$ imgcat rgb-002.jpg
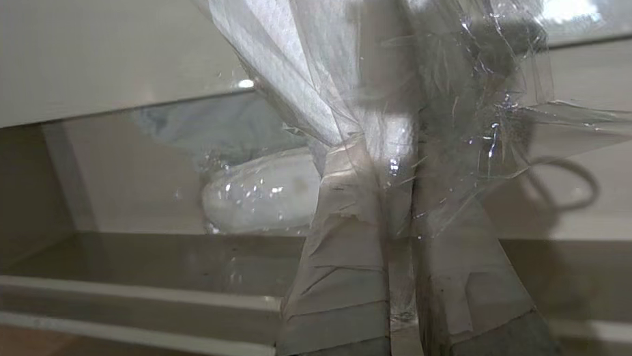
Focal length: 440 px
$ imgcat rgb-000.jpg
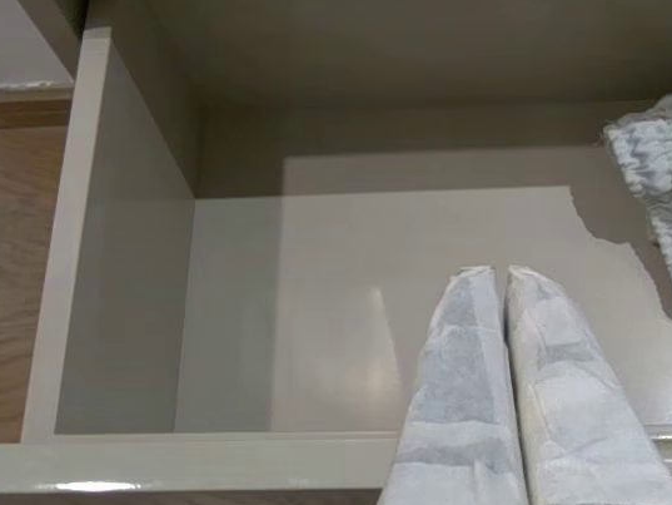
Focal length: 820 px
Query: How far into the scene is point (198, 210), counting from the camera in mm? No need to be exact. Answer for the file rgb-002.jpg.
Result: 664
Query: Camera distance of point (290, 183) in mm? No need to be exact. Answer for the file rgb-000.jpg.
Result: 590
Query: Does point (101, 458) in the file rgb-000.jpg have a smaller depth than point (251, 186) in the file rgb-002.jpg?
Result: yes
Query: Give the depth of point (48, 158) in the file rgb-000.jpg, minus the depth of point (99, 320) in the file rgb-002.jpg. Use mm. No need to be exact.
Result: 602
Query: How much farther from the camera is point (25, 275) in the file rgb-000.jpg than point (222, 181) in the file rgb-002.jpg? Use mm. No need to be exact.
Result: 483
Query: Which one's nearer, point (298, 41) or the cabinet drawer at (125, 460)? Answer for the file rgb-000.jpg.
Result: cabinet drawer at (125, 460)
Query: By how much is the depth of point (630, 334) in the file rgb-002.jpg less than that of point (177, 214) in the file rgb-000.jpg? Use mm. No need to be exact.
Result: 229
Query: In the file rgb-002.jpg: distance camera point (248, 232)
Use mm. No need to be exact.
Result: 601
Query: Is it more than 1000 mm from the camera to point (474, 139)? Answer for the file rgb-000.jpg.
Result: no
